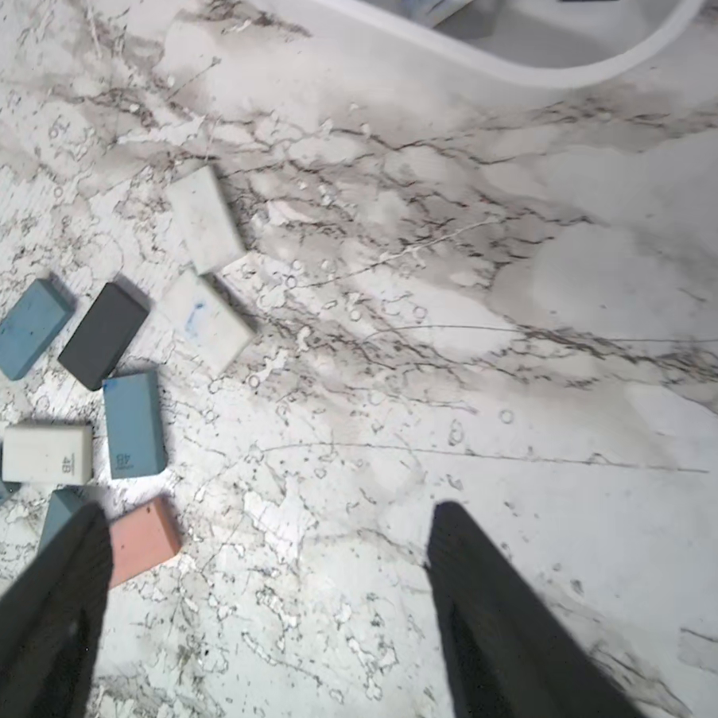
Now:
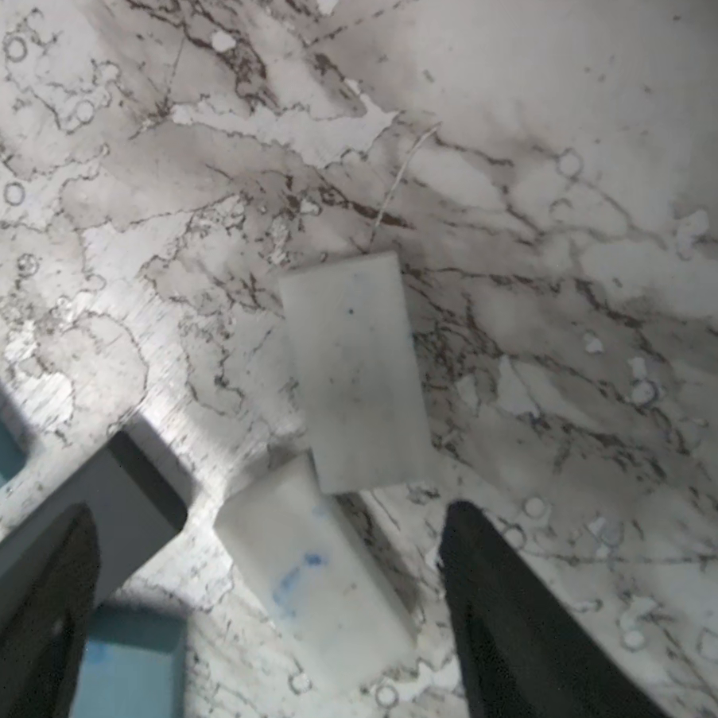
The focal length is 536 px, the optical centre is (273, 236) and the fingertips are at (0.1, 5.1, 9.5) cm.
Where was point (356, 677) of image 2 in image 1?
[227, 359]
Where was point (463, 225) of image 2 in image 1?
[239, 152]
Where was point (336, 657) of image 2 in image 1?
[217, 351]
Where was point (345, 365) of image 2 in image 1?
[195, 214]
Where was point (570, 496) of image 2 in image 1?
[310, 254]
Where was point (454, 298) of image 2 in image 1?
[242, 182]
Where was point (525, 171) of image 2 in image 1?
[258, 123]
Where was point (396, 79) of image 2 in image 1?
[202, 103]
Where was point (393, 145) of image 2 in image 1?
[206, 128]
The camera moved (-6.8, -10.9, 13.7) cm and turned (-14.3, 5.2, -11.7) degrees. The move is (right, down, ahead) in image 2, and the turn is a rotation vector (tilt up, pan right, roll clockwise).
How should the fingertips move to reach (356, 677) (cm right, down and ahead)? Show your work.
In image 1: (227, 359)
Lens distortion: small
Corrected for the turn = (227, 359) rotated by (14.3, -5.2, 11.7) degrees = (169, 208)
Parallax in y = 208 - 677 = -469 px
Pixels from centre = 208 - 236 = -28 px
Depth = (focal length × move down - pixels from centre × move ahead) / parallax = (536 × (-10.9) - (-28) × 13.7) / (-469) = (-5842.4 - (-383.6)) / (-469) = -5458.8 / (-469) = 11.6 cm
Right of the camera ≈ 1.8 cm
Down from the camera ≈ 8.9 cm
From the fingertips = (right, down, depth) - fingertips = (1.8, 8.9, 11.6) - (0.1, 5.1, 9.5) = (1.7, 3.8, 2.1) cm
Between the fingers? no
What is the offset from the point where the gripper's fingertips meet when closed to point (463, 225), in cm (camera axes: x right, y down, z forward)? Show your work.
In image 1: (239, 152)
Lens distortion: small
Corrected for the turn = (239, 152) rotated by (14.3, -5.2, 11.7) degrees = (219, -5)
Parallax in x = 219 - 463 = -244 px
Pixels from centre = 219 - 273 = -54 px
Depth = (focal length × move right - pixels from centre × move ahead) / parallax = (536 × (-6.8) - (-54) × 13.7) / (-244) = (-3644.8 - (-739.8)) / (-244) = -2905 / (-244) = 11.9 cm
Right of the camera = (x - centre x) × depth / focal length = (463 - 273) × 11.9 / 536 = 4.2 cm
Down from the camera = (y - centre y) × depth / focal length = (225 - 236) × 11.9 / 536 = -0.2 cm
From the fingertips = (right, down, depth) - fingertips = (4.2, -0.2, 11.9) - (0.1, 5.1, 9.5) = (4.1, -5.3, 2.4) cm
Between the fingers? no
